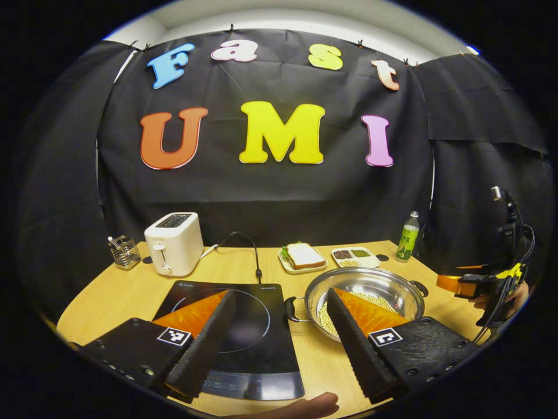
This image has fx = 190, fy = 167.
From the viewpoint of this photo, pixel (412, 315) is 9.4in away.
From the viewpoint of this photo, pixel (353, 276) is 16.5in away.
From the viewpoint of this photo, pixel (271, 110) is 27.8in away.
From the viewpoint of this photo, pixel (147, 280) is 15.7in away.
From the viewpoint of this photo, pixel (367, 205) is 34.4in away.
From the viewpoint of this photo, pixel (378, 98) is 29.8in away.
